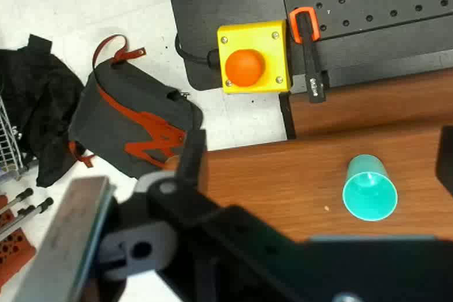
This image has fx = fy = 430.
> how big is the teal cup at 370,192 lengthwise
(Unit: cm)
about 6.9 centimetres
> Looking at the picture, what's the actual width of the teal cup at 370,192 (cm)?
about 4.8 centimetres
